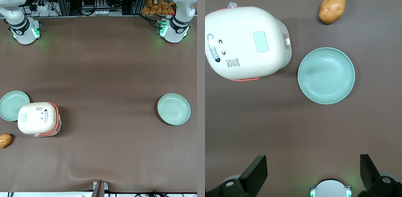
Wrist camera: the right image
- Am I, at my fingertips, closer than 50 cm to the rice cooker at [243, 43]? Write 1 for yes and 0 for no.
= 1
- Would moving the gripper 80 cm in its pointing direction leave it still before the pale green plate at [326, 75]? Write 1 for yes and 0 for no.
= 0
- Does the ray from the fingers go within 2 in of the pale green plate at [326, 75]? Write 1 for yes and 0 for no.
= 0
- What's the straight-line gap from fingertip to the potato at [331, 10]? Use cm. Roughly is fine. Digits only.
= 43
